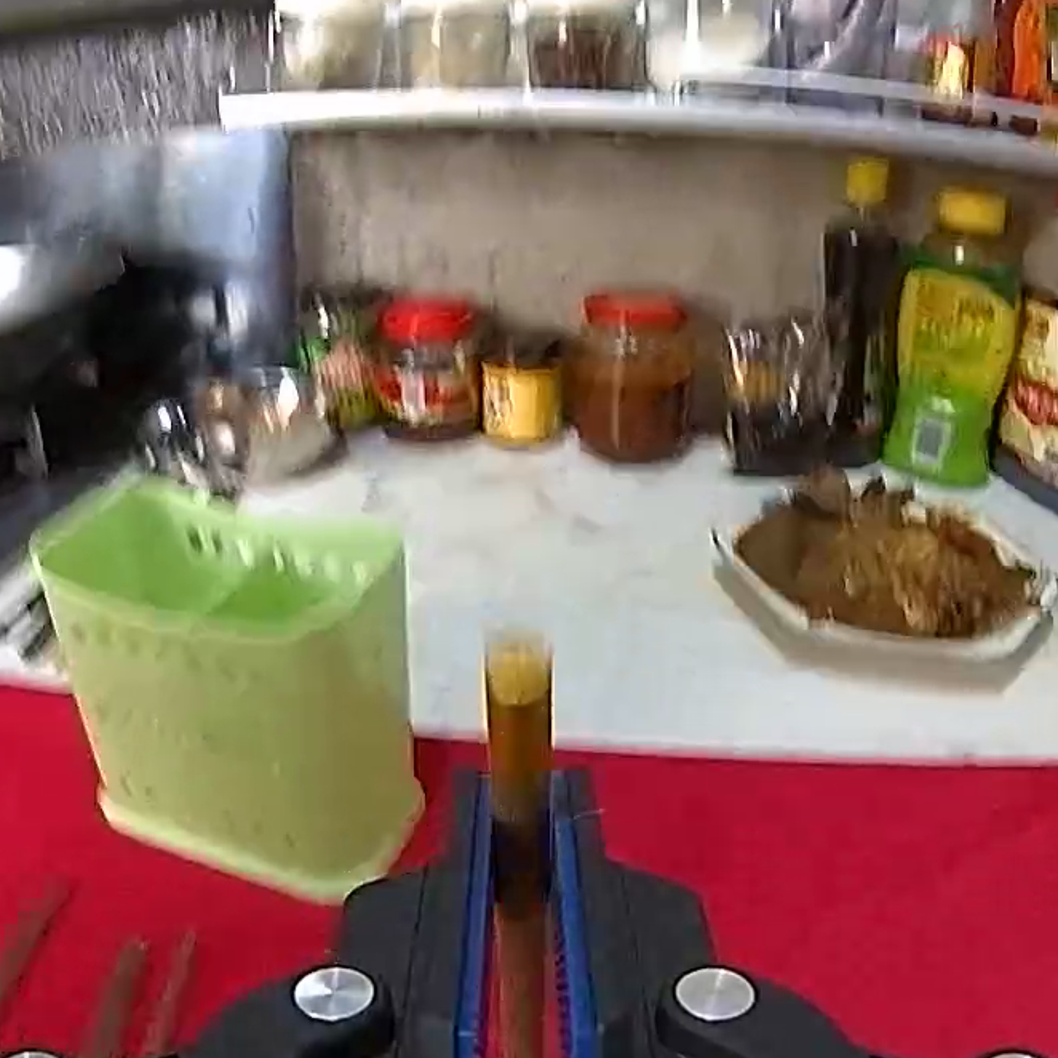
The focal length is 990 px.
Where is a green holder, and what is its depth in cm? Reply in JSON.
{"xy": [234, 683], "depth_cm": 34.4}
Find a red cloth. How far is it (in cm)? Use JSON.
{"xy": [905, 906], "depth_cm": 37.4}
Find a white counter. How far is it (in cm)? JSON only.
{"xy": [585, 587], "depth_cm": 62.2}
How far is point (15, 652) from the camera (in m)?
0.536
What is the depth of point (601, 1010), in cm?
7.6
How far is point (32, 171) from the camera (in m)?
0.803
